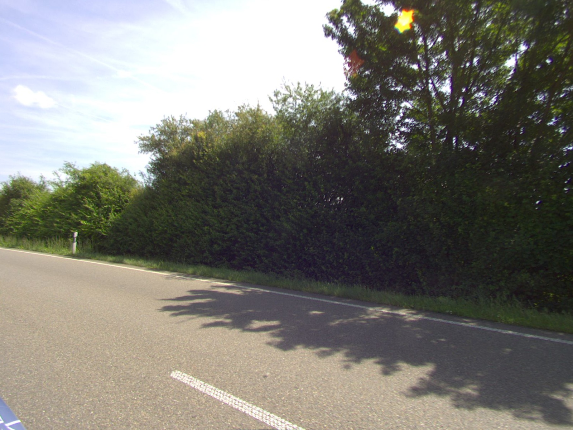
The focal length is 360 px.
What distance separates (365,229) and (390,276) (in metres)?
1.32

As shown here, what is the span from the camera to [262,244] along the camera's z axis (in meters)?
10.9

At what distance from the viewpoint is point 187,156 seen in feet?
46.0

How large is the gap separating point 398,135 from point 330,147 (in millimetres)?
1840

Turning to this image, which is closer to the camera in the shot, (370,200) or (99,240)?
(370,200)

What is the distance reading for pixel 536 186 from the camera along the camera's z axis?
6849mm

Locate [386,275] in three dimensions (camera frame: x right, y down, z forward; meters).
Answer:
(2.44, 1.45, 8.89)

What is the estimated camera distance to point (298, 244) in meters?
10.3

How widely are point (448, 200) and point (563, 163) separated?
6.71 ft

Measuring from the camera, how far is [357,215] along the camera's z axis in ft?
31.5

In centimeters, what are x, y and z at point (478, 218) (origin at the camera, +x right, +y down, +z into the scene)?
(398, 7, 764)

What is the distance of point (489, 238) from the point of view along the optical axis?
7519 millimetres

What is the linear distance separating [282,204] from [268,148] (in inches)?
72.5

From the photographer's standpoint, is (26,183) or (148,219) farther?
(26,183)

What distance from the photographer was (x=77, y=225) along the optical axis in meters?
18.8

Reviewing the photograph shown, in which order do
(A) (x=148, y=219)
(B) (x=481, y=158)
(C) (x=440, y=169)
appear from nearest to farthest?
1. (B) (x=481, y=158)
2. (C) (x=440, y=169)
3. (A) (x=148, y=219)

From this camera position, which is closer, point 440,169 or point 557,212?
point 557,212

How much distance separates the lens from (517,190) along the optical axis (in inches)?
284

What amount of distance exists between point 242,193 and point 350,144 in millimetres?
3867

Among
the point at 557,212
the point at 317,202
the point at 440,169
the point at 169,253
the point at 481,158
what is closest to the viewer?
the point at 557,212

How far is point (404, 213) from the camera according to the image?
29.1ft

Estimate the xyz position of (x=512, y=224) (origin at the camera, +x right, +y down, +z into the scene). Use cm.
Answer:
(448, 18, 736)

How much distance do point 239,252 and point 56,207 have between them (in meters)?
16.1
